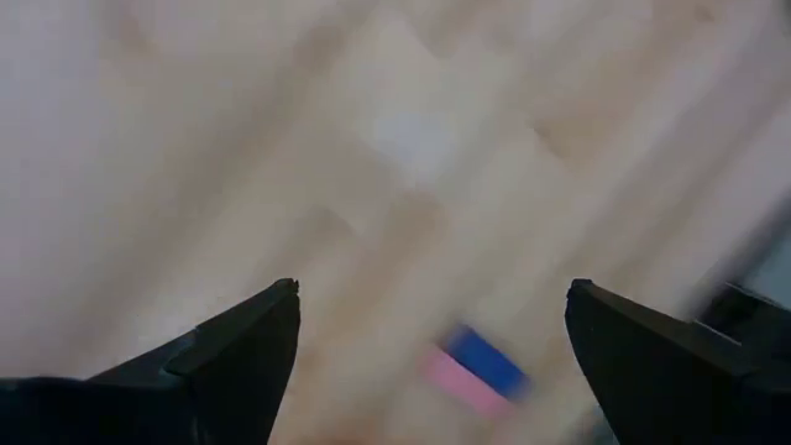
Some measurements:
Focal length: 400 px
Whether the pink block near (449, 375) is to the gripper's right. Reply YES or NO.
YES
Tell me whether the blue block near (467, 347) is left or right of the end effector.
right
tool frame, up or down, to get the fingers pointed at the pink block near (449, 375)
down
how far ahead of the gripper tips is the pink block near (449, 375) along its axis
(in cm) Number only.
16.0
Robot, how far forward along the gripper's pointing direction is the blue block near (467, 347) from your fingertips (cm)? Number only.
16.9
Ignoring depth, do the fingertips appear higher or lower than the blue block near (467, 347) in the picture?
higher
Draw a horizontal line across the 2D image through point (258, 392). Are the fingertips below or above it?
above
